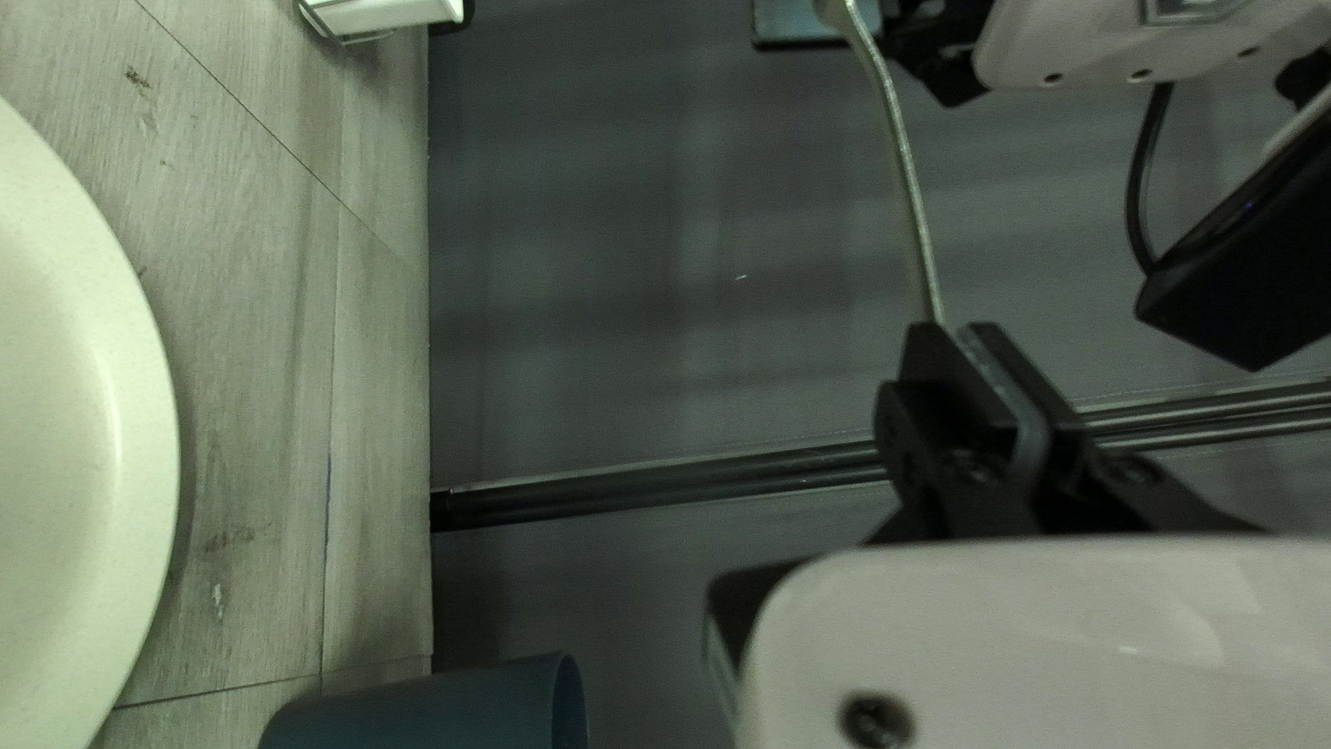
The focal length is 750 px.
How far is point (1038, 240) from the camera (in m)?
0.689
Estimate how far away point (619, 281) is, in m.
0.722
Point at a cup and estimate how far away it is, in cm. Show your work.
Position in the image: (436, 710)
Edge pixels: (299, 701), (583, 701)
Span in pixels = 583 − 299 = 284 px
Physical span ≈ 14.9 cm
Distance = focal length × physical span / span in pixels = 750 × 14.9 / 284 = 39.3 cm
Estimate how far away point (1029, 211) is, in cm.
69.5
